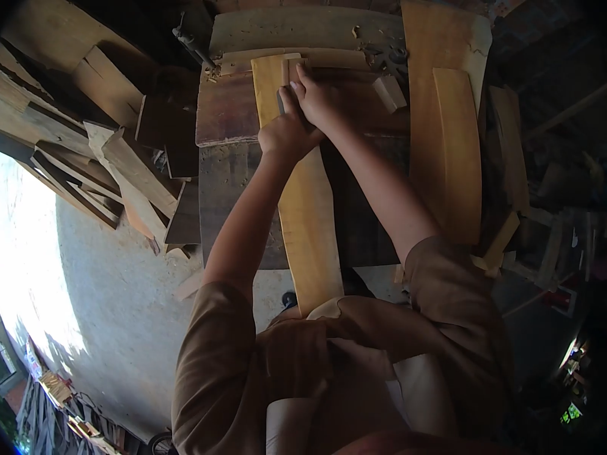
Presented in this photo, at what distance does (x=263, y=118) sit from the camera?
16.55 inches

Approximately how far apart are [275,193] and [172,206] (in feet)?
2.25

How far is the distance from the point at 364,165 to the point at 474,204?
252mm

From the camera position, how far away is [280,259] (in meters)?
0.49

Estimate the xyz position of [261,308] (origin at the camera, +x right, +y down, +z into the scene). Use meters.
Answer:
(-0.239, 0.469, 1.277)

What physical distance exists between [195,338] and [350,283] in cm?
43.0

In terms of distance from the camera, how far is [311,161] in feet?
1.42

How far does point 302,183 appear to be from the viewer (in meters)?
0.44

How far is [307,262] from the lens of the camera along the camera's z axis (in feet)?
1.55

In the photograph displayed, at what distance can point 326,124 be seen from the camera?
0.34 m

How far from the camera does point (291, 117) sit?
13.89 inches

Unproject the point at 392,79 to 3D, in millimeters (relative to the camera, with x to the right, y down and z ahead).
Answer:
(190, -313, 393)

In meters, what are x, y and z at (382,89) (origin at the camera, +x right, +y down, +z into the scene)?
(0.168, -0.289, 0.408)

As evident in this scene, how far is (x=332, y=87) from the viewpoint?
0.34 meters

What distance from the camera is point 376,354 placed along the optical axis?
179 mm

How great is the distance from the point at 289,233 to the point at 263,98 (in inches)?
11.14

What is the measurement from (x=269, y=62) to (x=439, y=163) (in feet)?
1.33
